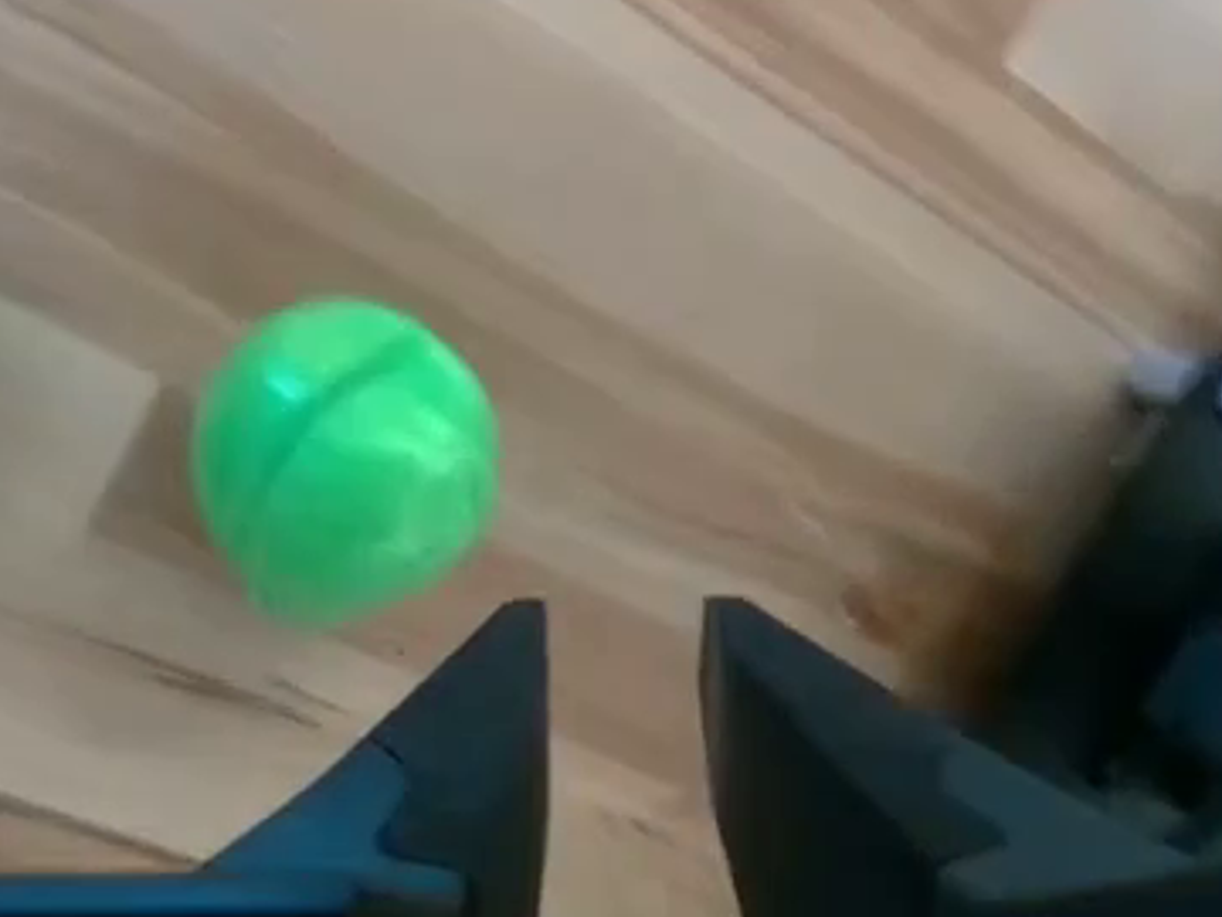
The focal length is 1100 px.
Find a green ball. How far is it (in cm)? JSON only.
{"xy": [344, 460], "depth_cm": 16.5}
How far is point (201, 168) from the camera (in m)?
0.193
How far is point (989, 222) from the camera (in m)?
0.230
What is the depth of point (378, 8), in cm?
19.2
